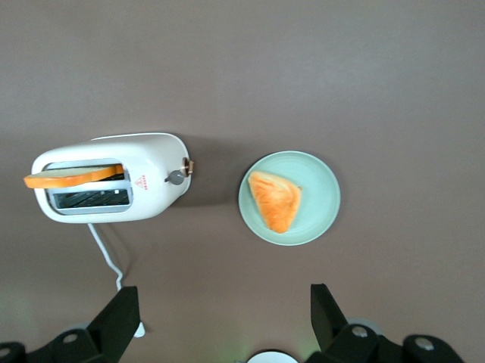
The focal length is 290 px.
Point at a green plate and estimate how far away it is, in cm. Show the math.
Location: (305, 170)
Edge pixels: (239, 198), (339, 198)
Size in pixels = 339 - 239 = 100 px
Physical size: about 20.0 cm
Depth = focal length * physical size / size in pixels = 290 * 20.0 / 100 = 58.0 cm
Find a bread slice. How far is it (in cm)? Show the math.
Location: (276, 196)
Edge pixels: (251, 190), (296, 213)
Size in pixels = sqrt((296 - 251)^2 + (213 - 190)^2) = 51 px
Physical size: about 10.3 cm
Depth = focal length * physical size / size in pixels = 290 * 10.3 / 51 = 58.6 cm
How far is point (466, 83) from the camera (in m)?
0.520
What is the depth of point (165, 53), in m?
0.554
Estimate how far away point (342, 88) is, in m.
0.540
